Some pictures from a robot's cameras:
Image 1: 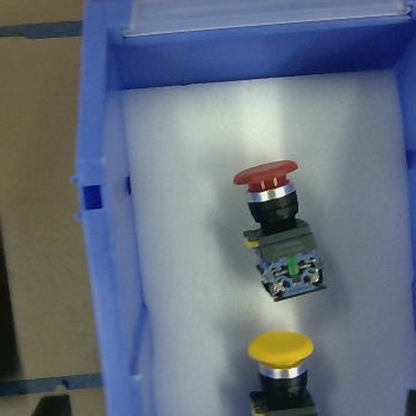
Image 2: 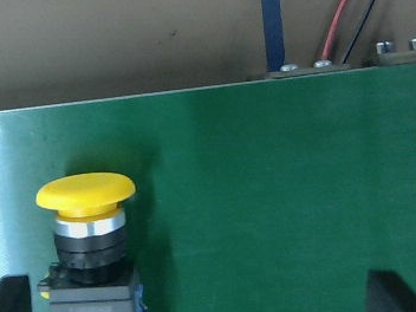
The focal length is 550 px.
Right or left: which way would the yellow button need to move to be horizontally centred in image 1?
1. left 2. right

1

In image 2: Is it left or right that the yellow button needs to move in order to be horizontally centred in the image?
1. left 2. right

2

